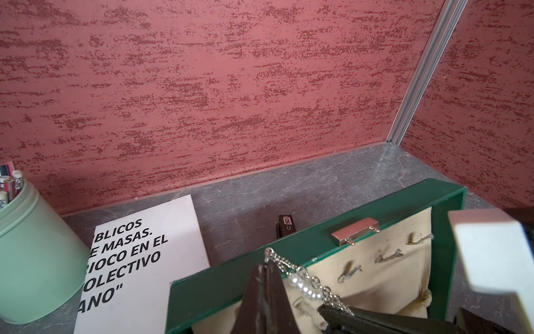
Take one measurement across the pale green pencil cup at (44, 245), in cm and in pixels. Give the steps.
Real span ≈ 14.7 cm
Opposite edges: (44, 200), (44, 315)
Span in pixels = 315 - 200 = 115 px
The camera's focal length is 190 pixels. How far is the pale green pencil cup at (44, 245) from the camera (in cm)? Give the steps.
Depth = focal length * real span / span in pixels = 190 * 14.7 / 115 = 24.3 cm
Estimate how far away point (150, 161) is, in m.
0.41
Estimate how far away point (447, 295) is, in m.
0.18
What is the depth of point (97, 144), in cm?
35.8
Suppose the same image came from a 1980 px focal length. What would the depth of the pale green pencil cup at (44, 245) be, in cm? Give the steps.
Depth = focal length * real span / span in pixels = 1980 * 14.7 / 115 = 253.1 cm
